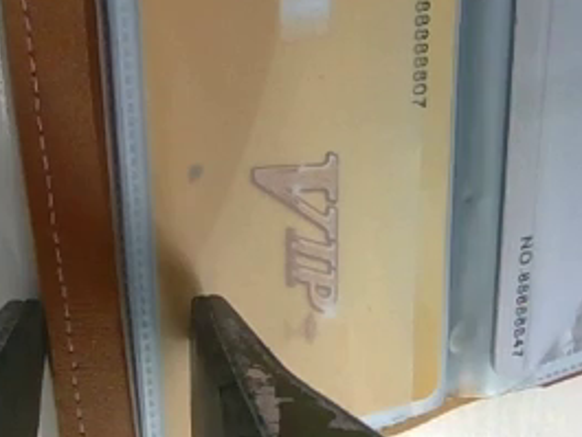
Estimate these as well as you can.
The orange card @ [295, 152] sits 14.9 cm from the camera.
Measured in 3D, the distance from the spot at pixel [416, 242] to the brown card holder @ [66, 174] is 6.2 cm.
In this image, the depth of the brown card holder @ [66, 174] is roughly 13.6 cm.
